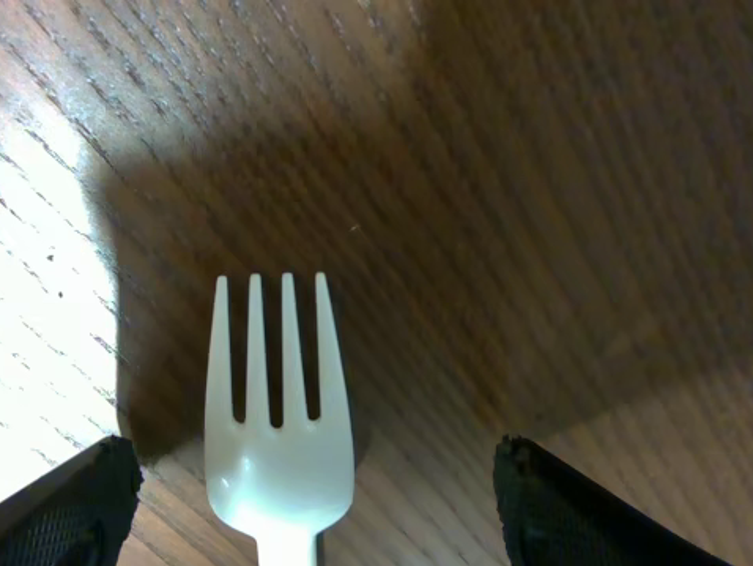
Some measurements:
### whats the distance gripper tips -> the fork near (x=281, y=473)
0.8 cm

